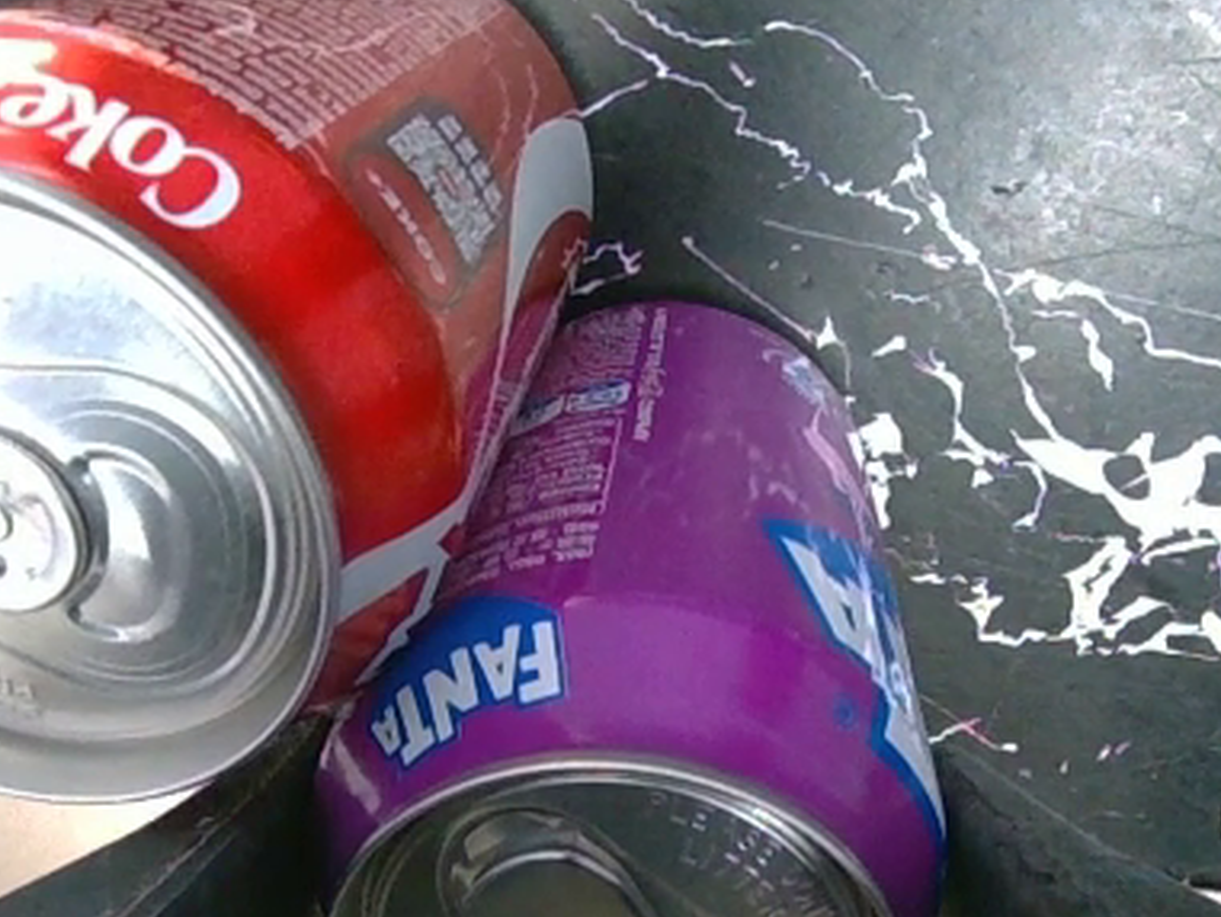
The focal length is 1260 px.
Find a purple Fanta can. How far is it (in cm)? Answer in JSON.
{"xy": [604, 783], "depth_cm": 10.3}
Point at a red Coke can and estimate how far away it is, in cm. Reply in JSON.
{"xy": [91, 367], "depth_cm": 8.8}
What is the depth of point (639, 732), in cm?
10.5
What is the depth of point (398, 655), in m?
0.119
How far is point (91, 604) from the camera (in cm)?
9.8
